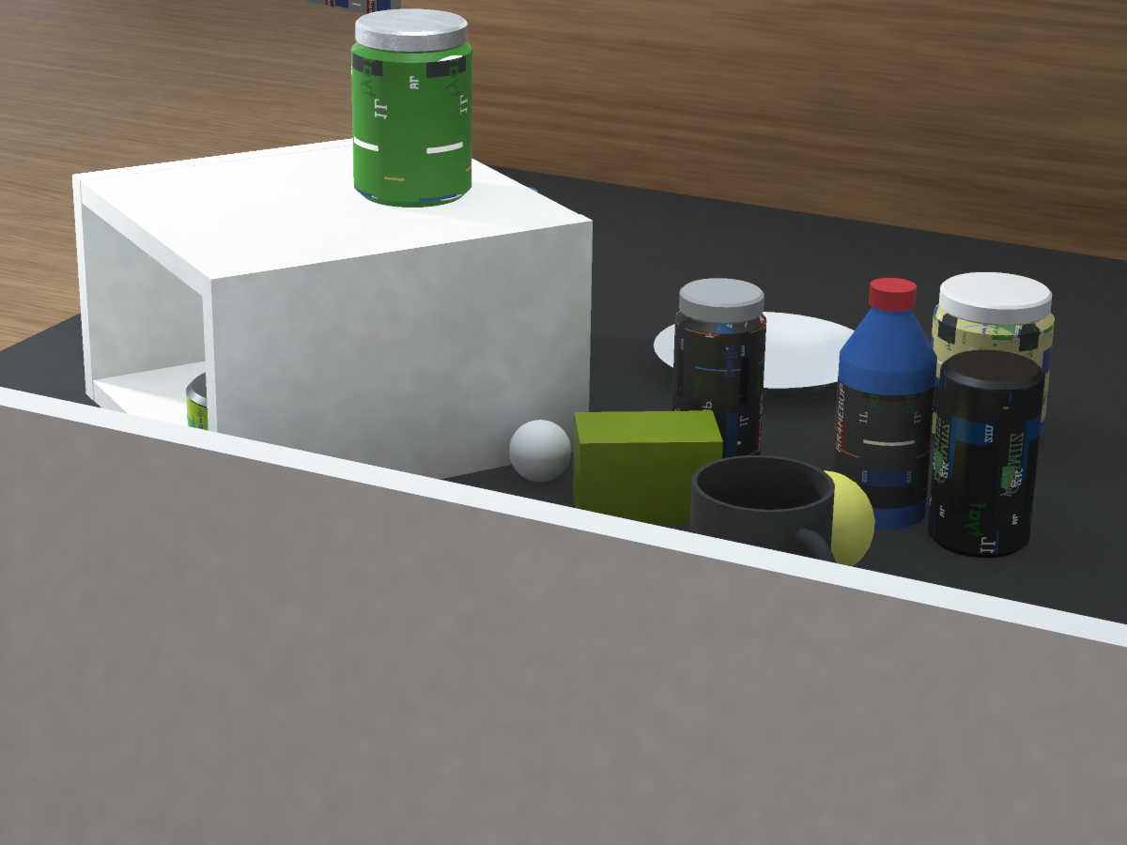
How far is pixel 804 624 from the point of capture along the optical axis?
1.03 meters

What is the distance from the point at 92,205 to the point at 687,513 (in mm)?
483

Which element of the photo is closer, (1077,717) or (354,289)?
(1077,717)

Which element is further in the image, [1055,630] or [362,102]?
[362,102]

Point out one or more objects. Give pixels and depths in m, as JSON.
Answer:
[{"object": "can", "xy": [985, 453], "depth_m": 1.519}, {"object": "ball", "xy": [540, 451], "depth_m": 1.629}]

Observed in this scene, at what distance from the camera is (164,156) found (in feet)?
15.88

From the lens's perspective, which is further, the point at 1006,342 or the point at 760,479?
the point at 1006,342

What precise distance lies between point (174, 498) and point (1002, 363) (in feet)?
1.98

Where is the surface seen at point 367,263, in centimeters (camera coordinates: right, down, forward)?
(-12.8, -10.4, 157.1)

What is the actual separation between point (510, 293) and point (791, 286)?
0.48 meters

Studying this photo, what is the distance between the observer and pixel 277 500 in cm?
113.3

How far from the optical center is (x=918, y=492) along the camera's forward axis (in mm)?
1589

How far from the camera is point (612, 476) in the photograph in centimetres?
157.6

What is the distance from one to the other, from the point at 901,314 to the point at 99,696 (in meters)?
0.60

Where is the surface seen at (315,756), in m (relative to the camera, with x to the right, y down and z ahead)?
(-0.122, 0.164, 1.176)

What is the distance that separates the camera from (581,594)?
3.523 feet

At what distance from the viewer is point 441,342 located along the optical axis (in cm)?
162.0

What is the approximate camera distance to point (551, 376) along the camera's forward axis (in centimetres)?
167.5
